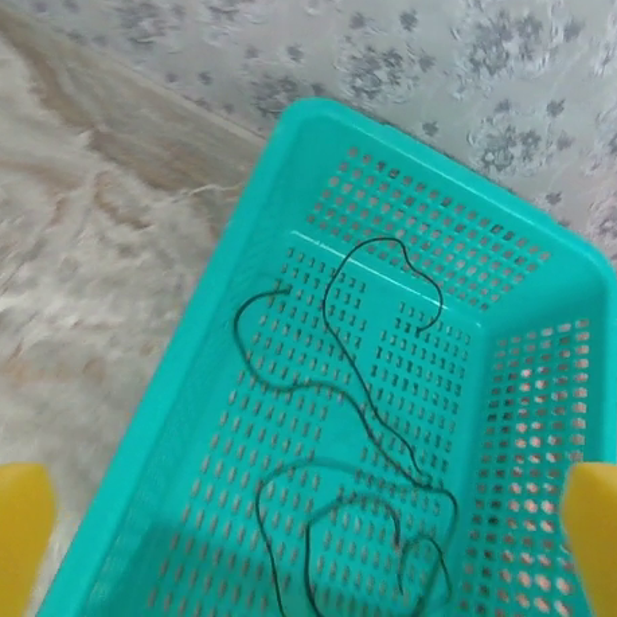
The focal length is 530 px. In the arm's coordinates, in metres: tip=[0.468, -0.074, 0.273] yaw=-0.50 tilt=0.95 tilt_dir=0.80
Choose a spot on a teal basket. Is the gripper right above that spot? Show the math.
Teal basket: at (500, 395)
Going straight down, the gripper lands at: (153, 532)
Error right in the picture ≈ 0.239 m
Error up in the picture ≈ 0.097 m
Picture right, in the arm's axes = (cos(yaw), sin(yaw)) = (cos(-0.50), sin(-0.50)) = (0.878, -0.479)
Picture up, in the arm's axes = (-sin(yaw), cos(yaw)) = (0.479, 0.878)
Move = error right × picture right + error up × picture up = 0.239 × (0.878, -0.479) + 0.097 × (0.479, 0.878) = (0.256, -0.029) m
New position = tip + move = (0.468, -0.074) + (0.256, -0.029) = (0.724, -0.103) m
Distance to move = √(0.256² + (-0.029)²) = 0.258 m
Lined up (within 0.02 m)? 0.258 ≥ 0.02, so no
